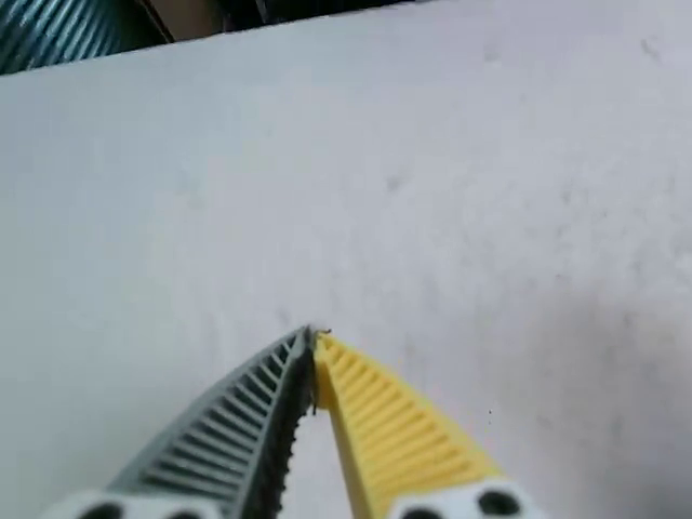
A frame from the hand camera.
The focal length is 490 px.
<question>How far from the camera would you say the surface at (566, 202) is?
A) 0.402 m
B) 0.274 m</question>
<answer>B)</answer>
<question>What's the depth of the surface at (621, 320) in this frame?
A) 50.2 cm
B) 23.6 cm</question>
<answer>B)</answer>
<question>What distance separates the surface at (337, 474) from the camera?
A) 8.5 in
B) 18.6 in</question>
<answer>A)</answer>
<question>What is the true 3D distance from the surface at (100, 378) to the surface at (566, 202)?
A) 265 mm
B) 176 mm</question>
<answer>A)</answer>
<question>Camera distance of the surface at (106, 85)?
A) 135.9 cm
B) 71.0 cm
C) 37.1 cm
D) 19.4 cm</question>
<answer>C)</answer>
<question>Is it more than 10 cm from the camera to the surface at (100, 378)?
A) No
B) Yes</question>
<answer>B)</answer>
